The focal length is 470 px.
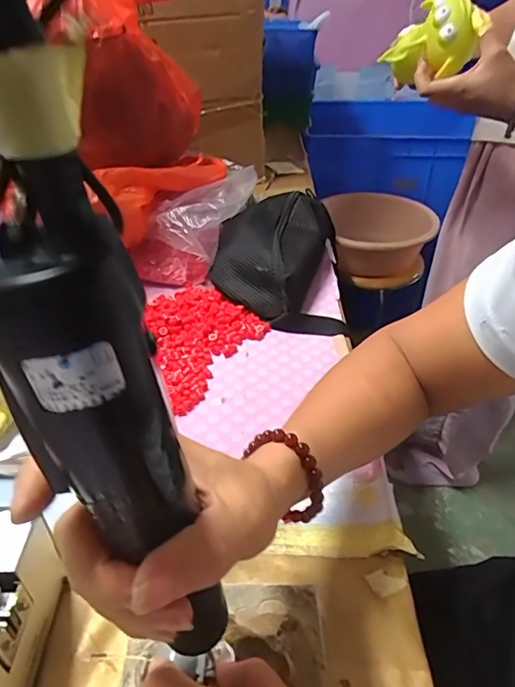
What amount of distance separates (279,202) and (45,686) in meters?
0.61

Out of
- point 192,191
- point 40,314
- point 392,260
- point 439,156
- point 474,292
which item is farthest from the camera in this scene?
point 439,156

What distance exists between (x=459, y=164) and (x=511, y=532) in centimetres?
104.0

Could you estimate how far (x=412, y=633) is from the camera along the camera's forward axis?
30.1 centimetres

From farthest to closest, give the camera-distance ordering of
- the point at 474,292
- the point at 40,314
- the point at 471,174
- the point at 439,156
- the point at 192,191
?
1. the point at 439,156
2. the point at 471,174
3. the point at 192,191
4. the point at 474,292
5. the point at 40,314

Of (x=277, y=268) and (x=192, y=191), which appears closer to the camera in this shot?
(x=277, y=268)

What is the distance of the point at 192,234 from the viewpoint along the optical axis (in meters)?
0.61

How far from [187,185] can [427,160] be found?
109.0 cm

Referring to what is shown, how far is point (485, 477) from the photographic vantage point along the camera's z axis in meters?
1.29

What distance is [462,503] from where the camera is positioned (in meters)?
1.22

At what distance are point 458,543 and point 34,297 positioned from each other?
4.162 feet

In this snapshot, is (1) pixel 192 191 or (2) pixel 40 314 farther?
(1) pixel 192 191

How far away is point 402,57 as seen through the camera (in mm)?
699

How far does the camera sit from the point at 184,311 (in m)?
0.58

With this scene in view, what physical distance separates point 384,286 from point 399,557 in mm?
1030

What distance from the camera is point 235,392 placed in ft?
1.56

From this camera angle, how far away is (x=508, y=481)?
1.27 metres

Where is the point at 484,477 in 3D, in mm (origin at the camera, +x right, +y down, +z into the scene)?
(619, 368, 1290)

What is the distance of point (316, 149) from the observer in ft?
5.06

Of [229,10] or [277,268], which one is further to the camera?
[229,10]

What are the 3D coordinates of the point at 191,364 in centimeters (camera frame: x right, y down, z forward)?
(-7.2, 2.3, 50.5)

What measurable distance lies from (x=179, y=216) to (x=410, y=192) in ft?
3.49

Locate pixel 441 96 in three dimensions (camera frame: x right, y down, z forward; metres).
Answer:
(0.236, -0.317, 0.622)
